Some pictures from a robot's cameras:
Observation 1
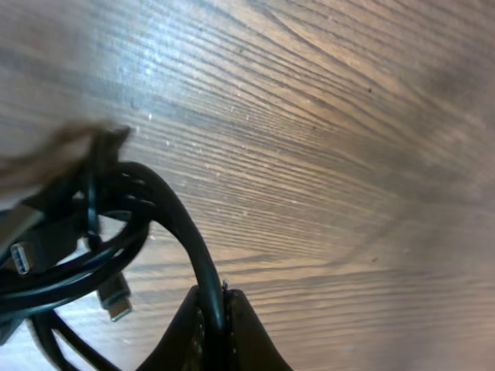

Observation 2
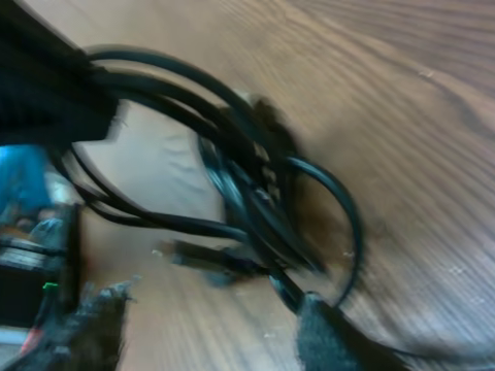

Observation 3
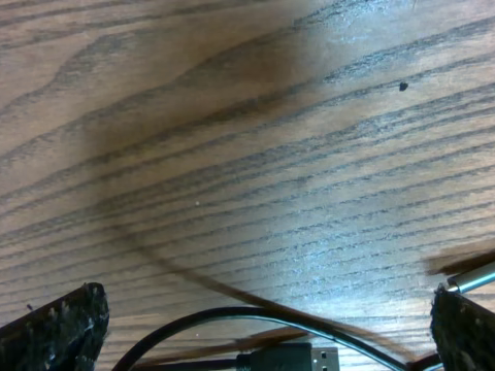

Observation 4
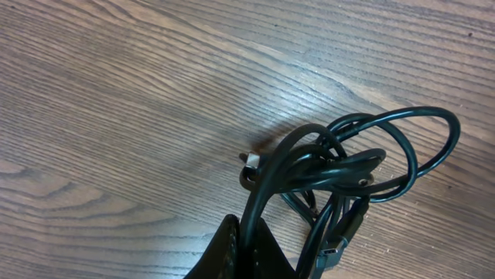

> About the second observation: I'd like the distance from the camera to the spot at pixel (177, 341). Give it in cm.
23.6 centimetres
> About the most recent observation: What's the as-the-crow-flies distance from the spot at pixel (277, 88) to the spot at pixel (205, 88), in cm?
6.1 centimetres
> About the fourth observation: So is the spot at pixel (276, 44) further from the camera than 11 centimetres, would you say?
yep
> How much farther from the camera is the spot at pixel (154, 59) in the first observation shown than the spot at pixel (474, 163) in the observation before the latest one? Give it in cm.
7.0 centimetres
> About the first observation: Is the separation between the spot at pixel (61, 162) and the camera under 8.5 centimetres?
nope
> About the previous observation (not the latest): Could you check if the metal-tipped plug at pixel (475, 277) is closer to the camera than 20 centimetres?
yep
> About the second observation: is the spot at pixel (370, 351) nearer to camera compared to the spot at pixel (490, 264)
yep
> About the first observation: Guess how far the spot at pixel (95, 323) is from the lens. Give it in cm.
22.0 centimetres
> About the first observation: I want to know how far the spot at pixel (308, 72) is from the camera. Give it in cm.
23.5 centimetres
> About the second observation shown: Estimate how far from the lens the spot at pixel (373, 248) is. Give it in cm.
17.2 centimetres
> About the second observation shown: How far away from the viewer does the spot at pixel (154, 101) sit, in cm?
9.8 centimetres
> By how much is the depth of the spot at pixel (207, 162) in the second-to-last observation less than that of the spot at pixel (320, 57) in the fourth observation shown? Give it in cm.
8.6 centimetres
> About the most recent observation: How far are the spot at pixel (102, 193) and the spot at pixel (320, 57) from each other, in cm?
22.2 centimetres
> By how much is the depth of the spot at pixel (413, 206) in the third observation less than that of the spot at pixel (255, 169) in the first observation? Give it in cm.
11.3 centimetres
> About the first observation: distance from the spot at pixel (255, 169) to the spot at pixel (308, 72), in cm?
7.6 centimetres
